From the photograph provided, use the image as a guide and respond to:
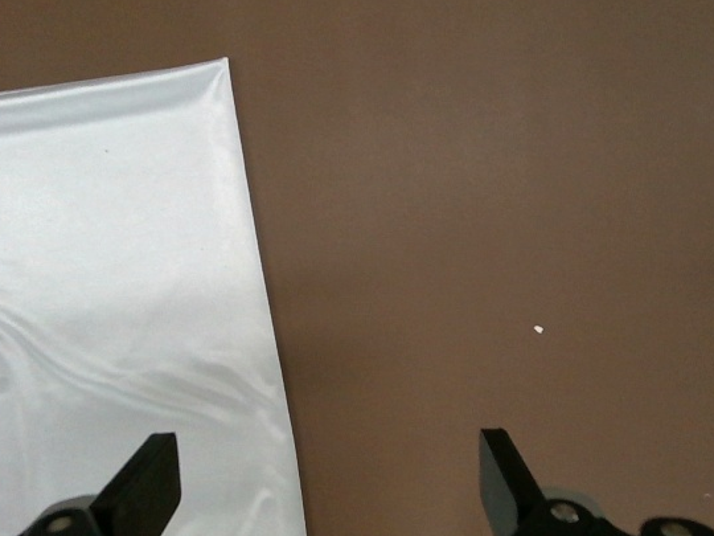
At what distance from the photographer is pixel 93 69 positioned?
553 mm

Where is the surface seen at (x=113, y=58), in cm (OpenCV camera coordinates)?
(-26.7, -22.9, 55.2)

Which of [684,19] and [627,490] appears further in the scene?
[627,490]

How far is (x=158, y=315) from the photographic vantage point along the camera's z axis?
580 millimetres

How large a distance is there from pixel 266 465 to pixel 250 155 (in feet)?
1.16

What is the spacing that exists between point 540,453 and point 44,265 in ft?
2.00

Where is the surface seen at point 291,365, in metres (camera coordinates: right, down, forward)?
(-0.075, 0.112, 0.591)

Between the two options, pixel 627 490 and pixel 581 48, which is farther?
pixel 627 490

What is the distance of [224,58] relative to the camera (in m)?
0.55

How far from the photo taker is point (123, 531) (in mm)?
118

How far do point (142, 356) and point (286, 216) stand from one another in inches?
8.99

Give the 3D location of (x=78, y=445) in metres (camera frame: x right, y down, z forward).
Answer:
(-0.319, 0.203, 0.593)

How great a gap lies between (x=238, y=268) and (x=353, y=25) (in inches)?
11.71

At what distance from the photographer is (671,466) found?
0.61 meters

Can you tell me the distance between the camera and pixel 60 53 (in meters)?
0.55

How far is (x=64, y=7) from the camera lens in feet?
1.79

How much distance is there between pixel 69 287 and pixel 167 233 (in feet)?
0.41

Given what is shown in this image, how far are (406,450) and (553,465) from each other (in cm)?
17.6

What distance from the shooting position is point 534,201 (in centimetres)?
57.7

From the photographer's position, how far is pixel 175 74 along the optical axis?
1.812ft

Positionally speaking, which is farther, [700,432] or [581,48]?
[700,432]
